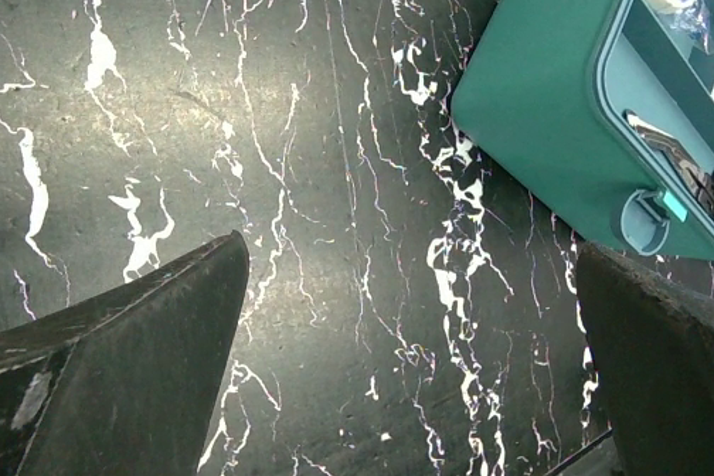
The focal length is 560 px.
**Question:** In image terms, is the scissors left of the end effector?
**Answer:** No.

**Question:** Along the approach axis only, how far from the fingertips to the scissors? In cm, please. Reply in plain English.
**Answer:** Estimated 16.9 cm.

